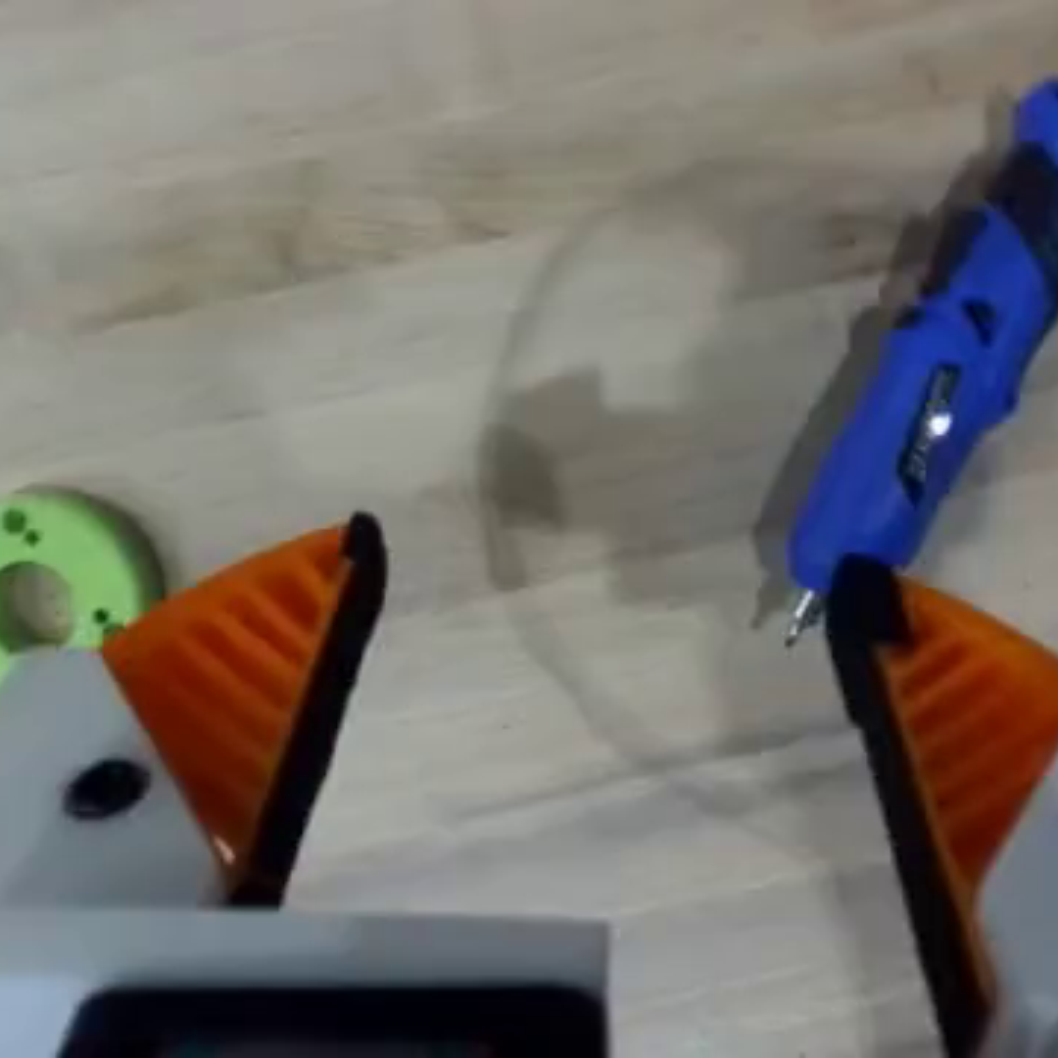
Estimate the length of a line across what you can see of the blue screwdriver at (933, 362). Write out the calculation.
Actual size: about 5.3 cm
Endpoints: (884, 338), (1016, 404)
Apparent size = sqrt((1016 - 884)^2 + (404 - 338)^2) = 148 px
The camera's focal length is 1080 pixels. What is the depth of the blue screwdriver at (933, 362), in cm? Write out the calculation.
Depth = focal length * actual size / apparent size = 1080 * 5.3 / 148 = 38.7 cm
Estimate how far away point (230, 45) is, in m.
0.410
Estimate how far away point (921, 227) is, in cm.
41.4
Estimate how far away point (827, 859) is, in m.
0.443
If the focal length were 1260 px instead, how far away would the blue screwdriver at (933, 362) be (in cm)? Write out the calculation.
Depth = focal length * actual size / apparent size = 1260 * 5.3 / 148 = 45.1 cm
